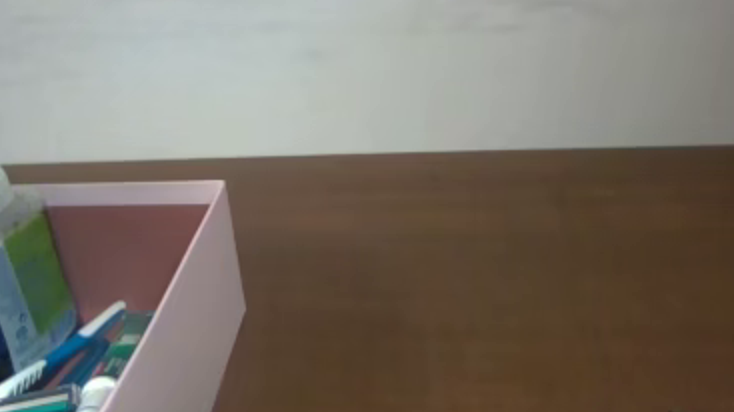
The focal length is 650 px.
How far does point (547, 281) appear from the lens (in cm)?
43.3

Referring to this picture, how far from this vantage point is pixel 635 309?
404 millimetres

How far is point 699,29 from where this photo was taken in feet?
1.866

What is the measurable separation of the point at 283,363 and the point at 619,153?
38.9 centimetres

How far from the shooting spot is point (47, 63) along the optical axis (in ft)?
2.004

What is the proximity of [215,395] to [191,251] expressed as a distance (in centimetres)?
8.9

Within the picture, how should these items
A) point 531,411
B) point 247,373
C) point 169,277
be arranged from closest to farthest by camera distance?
point 531,411 < point 247,373 < point 169,277

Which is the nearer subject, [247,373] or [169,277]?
[247,373]

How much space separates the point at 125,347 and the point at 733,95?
54.2 centimetres

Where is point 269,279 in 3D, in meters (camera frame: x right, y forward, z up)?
(-0.069, 0.446, -0.051)

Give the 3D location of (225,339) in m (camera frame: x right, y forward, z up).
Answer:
(-0.082, 0.367, -0.077)

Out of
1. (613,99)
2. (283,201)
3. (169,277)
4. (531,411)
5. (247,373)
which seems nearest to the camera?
(531,411)

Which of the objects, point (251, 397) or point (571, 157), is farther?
point (571, 157)

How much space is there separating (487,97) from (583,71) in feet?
0.276

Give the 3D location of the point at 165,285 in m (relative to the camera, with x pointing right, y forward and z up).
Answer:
(-0.130, 0.404, -0.050)

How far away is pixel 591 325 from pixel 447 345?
0.284ft

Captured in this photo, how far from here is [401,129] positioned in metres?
0.625

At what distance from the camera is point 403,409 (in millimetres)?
335

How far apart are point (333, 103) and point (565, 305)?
0.302m

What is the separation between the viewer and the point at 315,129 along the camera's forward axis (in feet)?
2.066

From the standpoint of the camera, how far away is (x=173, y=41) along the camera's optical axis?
595 mm

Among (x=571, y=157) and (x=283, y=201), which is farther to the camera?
(x=571, y=157)

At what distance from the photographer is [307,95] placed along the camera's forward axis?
614mm
